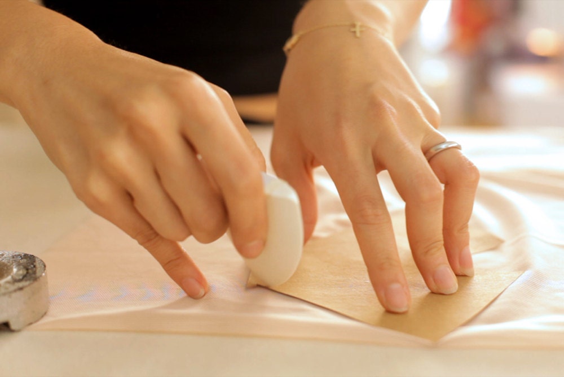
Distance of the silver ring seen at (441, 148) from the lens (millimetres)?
Roughly 425mm.
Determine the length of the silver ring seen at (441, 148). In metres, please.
Roughly 0.018m.
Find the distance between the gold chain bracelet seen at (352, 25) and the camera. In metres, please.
About 0.483m from the camera.
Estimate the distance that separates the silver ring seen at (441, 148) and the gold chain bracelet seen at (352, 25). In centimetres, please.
Looks like 10.4cm.
